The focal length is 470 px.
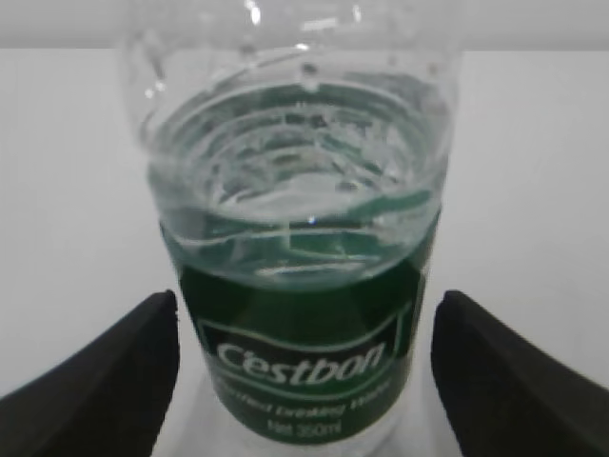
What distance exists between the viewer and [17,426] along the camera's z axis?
65 millimetres

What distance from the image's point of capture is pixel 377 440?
129mm

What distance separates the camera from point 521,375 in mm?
79

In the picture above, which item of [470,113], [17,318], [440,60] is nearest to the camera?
[17,318]

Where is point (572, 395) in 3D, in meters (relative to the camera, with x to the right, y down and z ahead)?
(0.041, 0.029, 0.073)

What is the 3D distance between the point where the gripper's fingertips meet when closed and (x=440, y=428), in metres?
0.052

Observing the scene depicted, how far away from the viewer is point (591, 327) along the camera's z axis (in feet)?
0.499

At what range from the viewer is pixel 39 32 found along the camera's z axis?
1.355 ft

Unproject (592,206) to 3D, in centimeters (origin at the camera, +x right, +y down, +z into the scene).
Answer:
(12.0, -0.2, 19.8)

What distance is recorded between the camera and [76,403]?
7.2cm

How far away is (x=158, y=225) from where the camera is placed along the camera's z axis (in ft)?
0.674

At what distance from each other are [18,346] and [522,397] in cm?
15.7

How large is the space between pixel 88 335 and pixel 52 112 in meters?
0.191

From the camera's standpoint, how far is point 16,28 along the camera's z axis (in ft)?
1.357

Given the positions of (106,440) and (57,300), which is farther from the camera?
(57,300)

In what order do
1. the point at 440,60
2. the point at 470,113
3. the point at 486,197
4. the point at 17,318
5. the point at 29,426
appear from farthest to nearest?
the point at 440,60 → the point at 470,113 → the point at 486,197 → the point at 17,318 → the point at 29,426

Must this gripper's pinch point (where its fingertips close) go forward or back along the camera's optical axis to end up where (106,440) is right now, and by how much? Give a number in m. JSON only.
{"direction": "back", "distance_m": 0.041}

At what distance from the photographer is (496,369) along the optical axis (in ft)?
0.281

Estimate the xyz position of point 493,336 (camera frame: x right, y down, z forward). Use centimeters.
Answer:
(3.7, 2.5, 9.2)

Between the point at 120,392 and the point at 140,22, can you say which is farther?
the point at 140,22

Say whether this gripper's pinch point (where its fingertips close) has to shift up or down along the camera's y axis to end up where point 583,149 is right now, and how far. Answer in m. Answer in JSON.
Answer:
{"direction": "up", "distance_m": 0.056}

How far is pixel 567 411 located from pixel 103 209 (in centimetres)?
20.0

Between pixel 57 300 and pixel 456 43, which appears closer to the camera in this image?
pixel 57 300

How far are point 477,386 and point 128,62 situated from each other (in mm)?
354

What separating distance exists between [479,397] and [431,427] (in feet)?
0.142

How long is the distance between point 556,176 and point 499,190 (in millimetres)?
29

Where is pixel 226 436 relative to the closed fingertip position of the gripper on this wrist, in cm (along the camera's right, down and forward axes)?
(-2.1, 3.7, 1.0)
